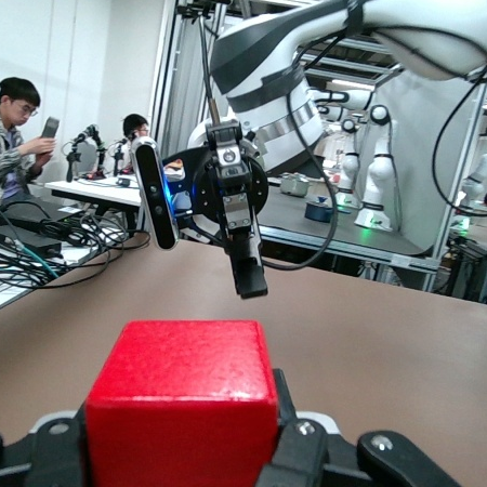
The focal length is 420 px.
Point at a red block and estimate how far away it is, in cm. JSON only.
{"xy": [183, 399], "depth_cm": 11.0}
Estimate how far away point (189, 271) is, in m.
1.121
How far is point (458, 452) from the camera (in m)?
0.547
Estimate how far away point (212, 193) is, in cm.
39.7
